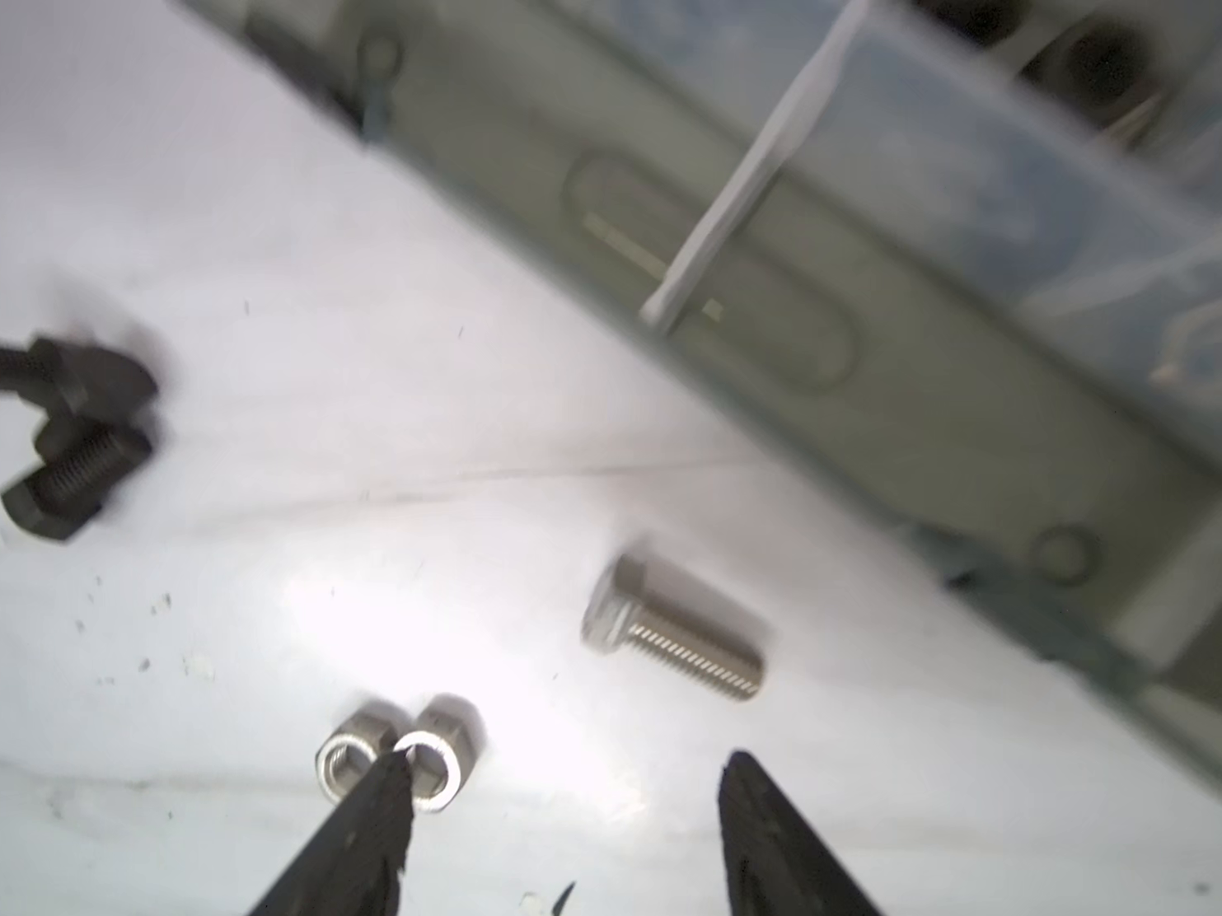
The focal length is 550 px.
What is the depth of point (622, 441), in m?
0.17
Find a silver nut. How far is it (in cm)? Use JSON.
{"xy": [363, 736], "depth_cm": 18.2}
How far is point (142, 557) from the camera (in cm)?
20.0
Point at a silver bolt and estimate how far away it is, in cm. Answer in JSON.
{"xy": [627, 619], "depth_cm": 15.3}
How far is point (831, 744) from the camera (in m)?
0.17
